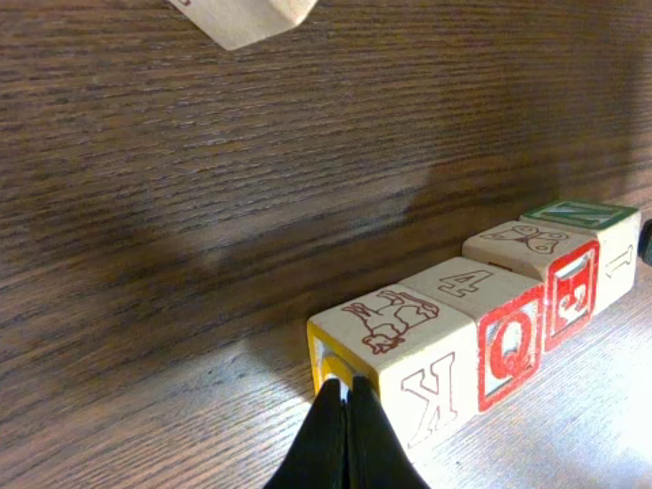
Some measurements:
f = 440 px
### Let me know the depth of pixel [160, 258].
9.2 centimeters

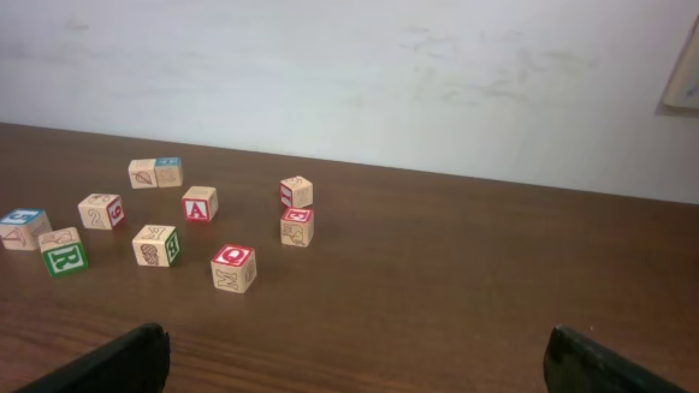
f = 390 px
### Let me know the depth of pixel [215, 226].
45.5 centimeters

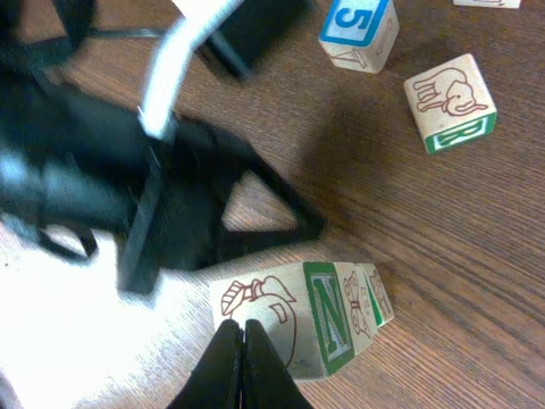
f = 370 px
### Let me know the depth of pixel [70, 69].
35.6 centimeters

